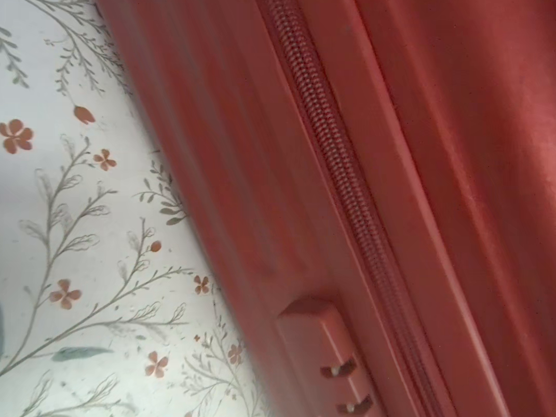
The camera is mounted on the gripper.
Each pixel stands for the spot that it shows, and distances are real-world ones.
How far from pixel (541, 204) is pixel (283, 298)? Use a full sentence. -> The vector from pixel (283, 298) to pixel (541, 204) has a length of 4.0 inches.
How far is pixel (217, 88) from me, looking through this camera? Use a full sentence. -> The estimated depth of pixel (217, 88) from the camera is 5.9 inches.
Report the depth value at pixel (28, 143). Use a full sentence. -> The camera's distance to pixel (28, 143) comes out to 6.4 inches.
How far back from the lens is pixel (541, 204)? Use a full sentence. -> From where the picture was taken, pixel (541, 204) is about 3.8 inches away.
